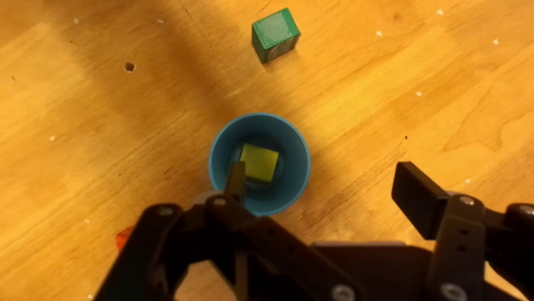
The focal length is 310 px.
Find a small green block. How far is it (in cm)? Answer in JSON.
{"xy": [275, 35], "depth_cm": 28.3}
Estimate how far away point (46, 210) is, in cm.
30.8
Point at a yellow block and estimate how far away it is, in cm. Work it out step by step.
Pixel: (260, 163)
Edges: (252, 181), (261, 147)
Size in the image = √((261 - 252)² + (181 - 147)²) = 35 px
Real size ≈ 3.2 cm
Depth = focal length × real size / size in the image = 310 × 3.2 / 35 = 28.3 cm
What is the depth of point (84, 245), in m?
0.307
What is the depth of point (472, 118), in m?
0.332
